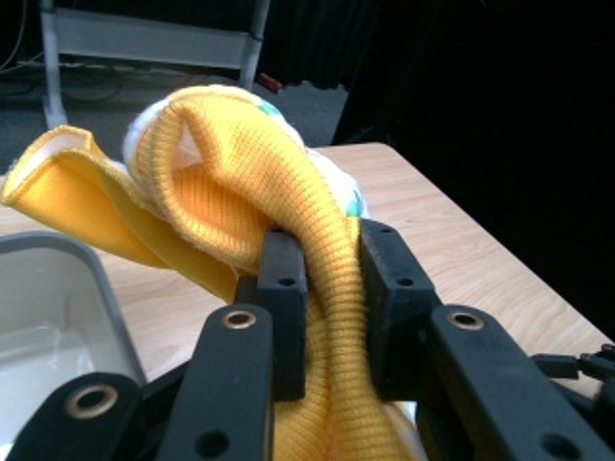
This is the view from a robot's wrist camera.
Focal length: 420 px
The direct distance between the garment seen at x=206, y=181 and the point at x=381, y=173 works out to 53.9 centimetres.
The estimated depth of the garment seen at x=206, y=181 from the camera is 10.4 centimetres.
The distance separating the point at x=202, y=227 and the point at x=398, y=183 is roughly 54.0 centimetres.
With the point at x=333, y=231 set to zero depth, the point at x=47, y=314 sits at 18.6 centimetres.
From where the picture was taken, the point at x=341, y=306 is about 8.9 centimetres away.
Looking through the camera, the point at x=381, y=173 is about 62.1 centimetres away.
The camera sees the point at x=398, y=183 at a depth of 61.5 centimetres.
